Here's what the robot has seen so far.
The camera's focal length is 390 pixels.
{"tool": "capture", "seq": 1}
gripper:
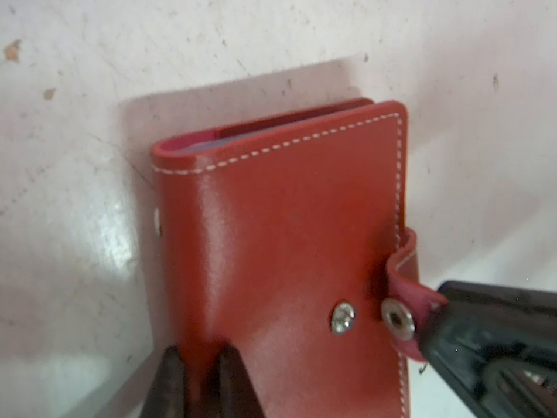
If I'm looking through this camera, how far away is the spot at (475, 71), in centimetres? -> 17.6
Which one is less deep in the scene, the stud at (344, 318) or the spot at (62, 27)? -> spot at (62, 27)
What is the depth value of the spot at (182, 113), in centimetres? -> 8.8
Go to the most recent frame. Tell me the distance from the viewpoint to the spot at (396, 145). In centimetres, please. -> 11.4
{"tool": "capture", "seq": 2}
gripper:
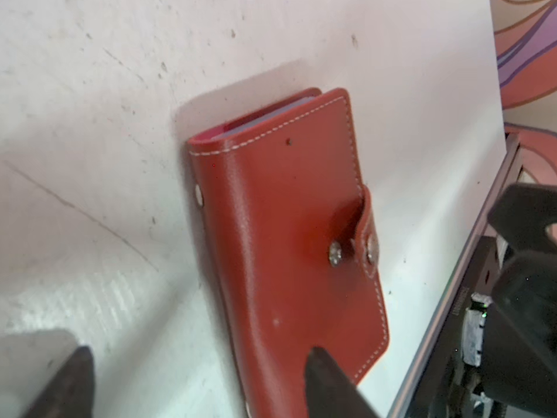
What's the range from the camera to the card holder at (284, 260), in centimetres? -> 13.0
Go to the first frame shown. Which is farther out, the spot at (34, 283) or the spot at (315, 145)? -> spot at (315, 145)
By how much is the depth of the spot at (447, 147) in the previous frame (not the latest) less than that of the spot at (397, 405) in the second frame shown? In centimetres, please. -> 8.8
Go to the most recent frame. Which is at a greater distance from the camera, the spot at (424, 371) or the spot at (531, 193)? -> spot at (424, 371)
